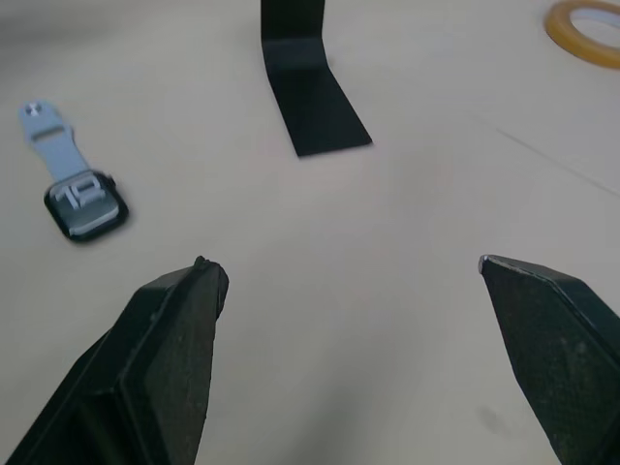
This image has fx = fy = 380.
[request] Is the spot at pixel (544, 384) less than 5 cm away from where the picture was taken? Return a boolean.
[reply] false
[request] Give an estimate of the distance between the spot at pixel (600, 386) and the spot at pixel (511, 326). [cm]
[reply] approximately 2.7 cm
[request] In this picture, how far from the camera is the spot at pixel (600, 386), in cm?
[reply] approximately 6.1 cm
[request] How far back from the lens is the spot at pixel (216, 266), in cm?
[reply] approximately 9.8 cm
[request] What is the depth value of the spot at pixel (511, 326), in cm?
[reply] approximately 8.8 cm
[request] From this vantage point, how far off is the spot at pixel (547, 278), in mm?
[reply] approximately 75 mm
